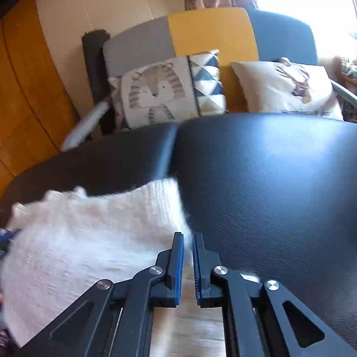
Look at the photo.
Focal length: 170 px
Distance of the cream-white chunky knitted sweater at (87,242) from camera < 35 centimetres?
Yep.
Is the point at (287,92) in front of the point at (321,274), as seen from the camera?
Nope.
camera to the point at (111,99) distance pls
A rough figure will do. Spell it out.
Seventy-six centimetres.
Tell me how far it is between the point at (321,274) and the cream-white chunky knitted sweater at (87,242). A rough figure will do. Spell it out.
Twenty-two centimetres.
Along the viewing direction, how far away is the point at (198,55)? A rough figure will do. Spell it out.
Fifty-seven centimetres.
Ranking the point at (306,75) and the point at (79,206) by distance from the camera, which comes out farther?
The point at (306,75).
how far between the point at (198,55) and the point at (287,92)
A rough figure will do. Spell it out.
Thirty-nine centimetres.
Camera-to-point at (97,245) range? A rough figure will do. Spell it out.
Fourteen centimetres.
